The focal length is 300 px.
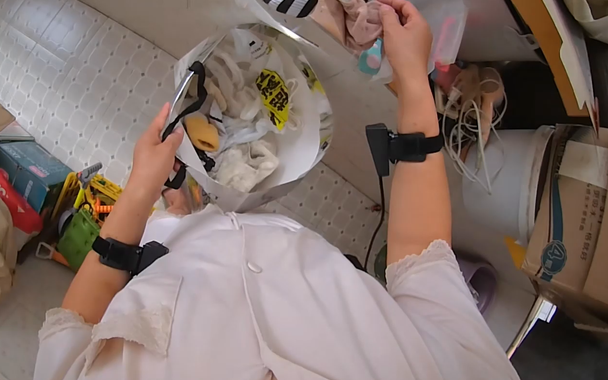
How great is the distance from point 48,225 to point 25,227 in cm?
25.4

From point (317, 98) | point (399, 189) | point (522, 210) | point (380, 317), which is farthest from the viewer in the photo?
point (317, 98)

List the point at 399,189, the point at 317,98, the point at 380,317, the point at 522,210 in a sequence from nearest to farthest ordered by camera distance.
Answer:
the point at 380,317 < the point at 399,189 < the point at 522,210 < the point at 317,98

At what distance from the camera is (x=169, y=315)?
200mm

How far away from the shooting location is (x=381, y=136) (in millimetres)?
390

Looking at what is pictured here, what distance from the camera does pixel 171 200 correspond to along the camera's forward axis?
1192 mm

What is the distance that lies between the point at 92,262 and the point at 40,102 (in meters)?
1.308

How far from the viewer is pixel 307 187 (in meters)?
1.526

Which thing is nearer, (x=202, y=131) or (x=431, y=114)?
(x=431, y=114)

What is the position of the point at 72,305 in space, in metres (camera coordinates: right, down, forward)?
(-0.279, 0.146, 0.263)

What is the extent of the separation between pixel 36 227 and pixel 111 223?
2.752 feet

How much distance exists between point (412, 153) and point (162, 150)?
332mm

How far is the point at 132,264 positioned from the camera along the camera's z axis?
0.333m

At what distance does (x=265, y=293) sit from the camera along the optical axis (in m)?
0.234

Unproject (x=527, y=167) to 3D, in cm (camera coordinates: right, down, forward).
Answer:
(45.1, -4.4, 46.8)

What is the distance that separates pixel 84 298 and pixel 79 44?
1.387 metres

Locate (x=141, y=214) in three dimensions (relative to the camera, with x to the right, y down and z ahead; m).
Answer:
(-0.208, 0.032, 0.341)

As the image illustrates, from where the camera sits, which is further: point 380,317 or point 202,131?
point 202,131

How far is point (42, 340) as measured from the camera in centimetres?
20.0

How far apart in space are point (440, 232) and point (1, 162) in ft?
4.449

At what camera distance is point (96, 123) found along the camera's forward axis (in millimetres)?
1093

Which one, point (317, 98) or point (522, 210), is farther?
point (317, 98)

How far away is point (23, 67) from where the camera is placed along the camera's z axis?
887mm
